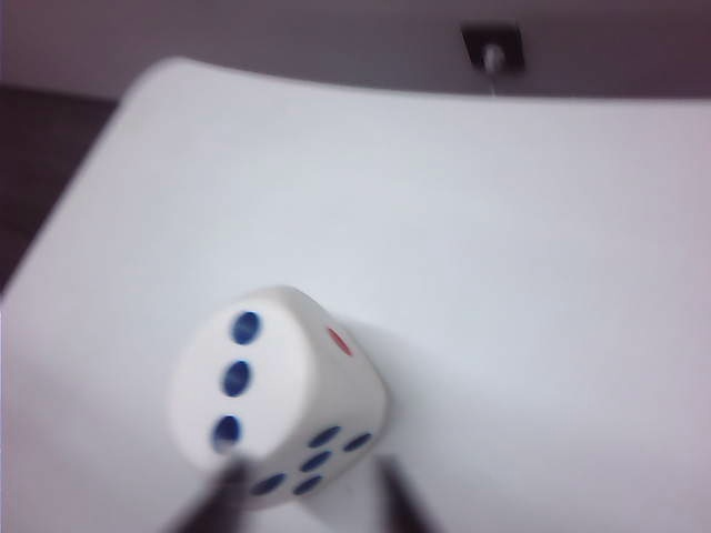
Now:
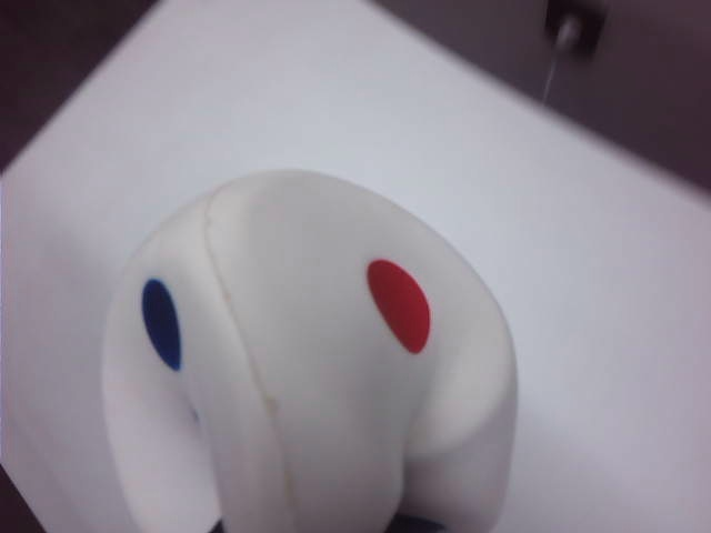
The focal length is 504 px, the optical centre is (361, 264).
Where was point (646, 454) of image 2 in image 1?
[675, 390]
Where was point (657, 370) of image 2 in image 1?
[648, 291]
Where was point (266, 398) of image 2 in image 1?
moved
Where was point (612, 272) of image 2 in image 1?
[559, 210]
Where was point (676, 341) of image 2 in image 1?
[655, 253]
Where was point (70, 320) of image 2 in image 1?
[45, 466]
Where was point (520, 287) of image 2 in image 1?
[470, 261]
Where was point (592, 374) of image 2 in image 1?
[579, 323]
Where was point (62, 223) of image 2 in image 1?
[25, 373]
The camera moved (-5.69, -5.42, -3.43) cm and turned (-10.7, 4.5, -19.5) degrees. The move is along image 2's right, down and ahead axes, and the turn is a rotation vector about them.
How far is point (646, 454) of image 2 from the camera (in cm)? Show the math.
Match in image 1: (675, 390)
Lens distortion: small
With the camera's turn undone = (675, 390) rotated by (10.7, -4.5, 19.5) degrees = (572, 374)
Disparity in y = 374 − 454 = -80 px
Pixels from centre = 374 − 264 = 110 px
Depth = (focal length × move down − pixels from centre × move ahead) ÷ disparity = (504 × (-5.42) − 110 × (-3.43)) ÷ (-80) = (-2731.68 − (-377.3)) ÷ (-80) = -2354.38 ÷ (-80) = 29.4 cm
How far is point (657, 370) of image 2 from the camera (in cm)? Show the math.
Match in image 1: (648, 291)
Lens distortion: small
With the camera's turn undone = (648, 291) rotated by (10.7, -4.5, 19.5) degrees = (587, 283)
Disparity in y = 283 − 370 = -87 px
Pixels from centre = 283 − 264 = 19 px
Depth = (focal length × move down − pixels from centre × move ahead) ÷ disparity = (504 × (-5.42) − 19 × (-3.43)) ÷ (-87) = (-2731.68 − (-65.17)) ÷ (-87) = -2666.51 ÷ (-87) = 30.6 cm
